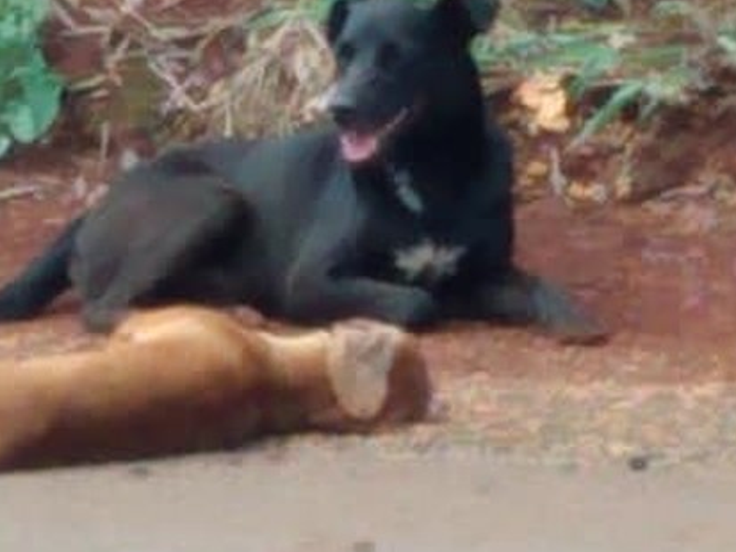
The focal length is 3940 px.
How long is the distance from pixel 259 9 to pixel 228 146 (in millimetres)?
1021

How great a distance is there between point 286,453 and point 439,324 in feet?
7.88

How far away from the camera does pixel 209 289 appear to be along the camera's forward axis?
10983mm

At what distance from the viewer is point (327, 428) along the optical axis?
839cm

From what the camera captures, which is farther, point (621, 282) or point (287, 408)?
point (621, 282)

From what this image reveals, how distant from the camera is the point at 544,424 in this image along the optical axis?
28.1 feet

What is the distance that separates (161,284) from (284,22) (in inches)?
60.7

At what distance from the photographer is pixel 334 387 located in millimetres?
8338

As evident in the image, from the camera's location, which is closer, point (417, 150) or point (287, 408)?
point (287, 408)

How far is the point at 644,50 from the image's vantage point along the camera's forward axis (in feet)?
38.5

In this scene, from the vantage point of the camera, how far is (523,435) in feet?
27.6

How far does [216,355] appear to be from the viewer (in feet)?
26.9

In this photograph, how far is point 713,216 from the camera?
1123cm

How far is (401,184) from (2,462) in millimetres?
3055

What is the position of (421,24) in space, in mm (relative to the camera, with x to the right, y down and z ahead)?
(145, -684, 10676)

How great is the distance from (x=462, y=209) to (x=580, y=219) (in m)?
0.75

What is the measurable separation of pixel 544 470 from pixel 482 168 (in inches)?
115

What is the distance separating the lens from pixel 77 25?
40.2 ft

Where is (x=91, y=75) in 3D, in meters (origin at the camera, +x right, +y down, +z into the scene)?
(-0.85, -0.62, 12.16)

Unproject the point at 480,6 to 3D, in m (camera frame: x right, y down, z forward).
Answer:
(0.31, -0.74, 10.74)
